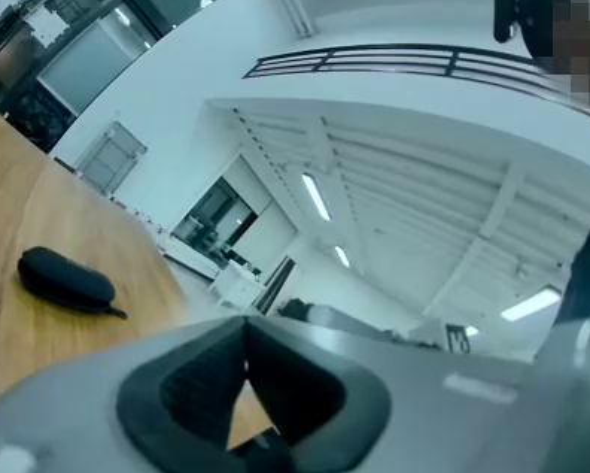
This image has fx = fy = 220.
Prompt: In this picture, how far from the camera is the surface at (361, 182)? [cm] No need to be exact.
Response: About 280cm

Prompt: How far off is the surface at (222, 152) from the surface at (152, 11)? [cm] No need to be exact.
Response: About 250cm

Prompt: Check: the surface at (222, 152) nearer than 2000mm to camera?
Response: No

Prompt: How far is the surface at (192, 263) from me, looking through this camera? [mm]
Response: About 4101mm

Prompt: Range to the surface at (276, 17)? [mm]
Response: About 2859mm

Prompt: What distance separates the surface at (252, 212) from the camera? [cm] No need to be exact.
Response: About 506cm

